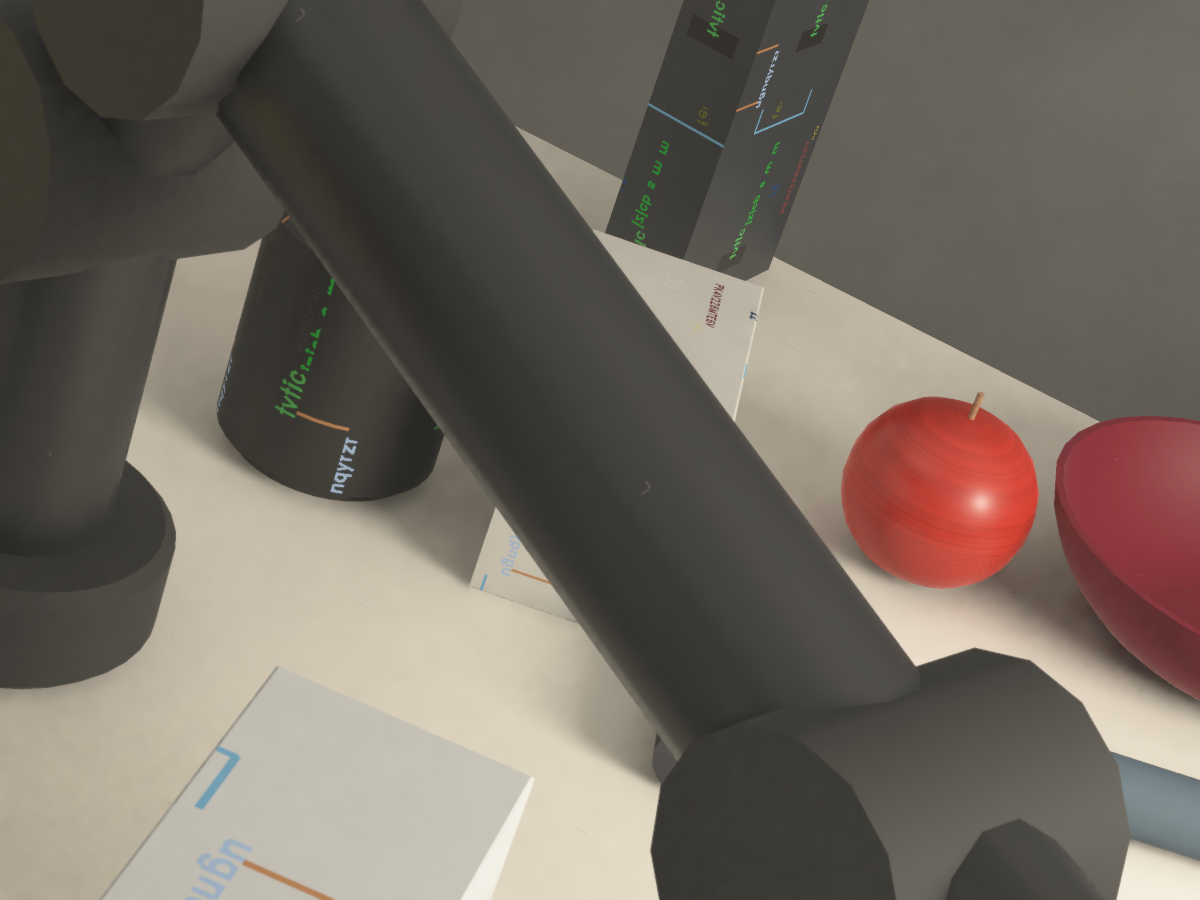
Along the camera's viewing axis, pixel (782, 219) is 1210 mm out.
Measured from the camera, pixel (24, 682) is 848 mm away.
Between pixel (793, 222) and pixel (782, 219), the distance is 218 mm.
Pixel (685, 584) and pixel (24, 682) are 254 mm apart.
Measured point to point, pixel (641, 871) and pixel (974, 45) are 597 mm apart.
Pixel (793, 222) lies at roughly 1427 mm from the camera.
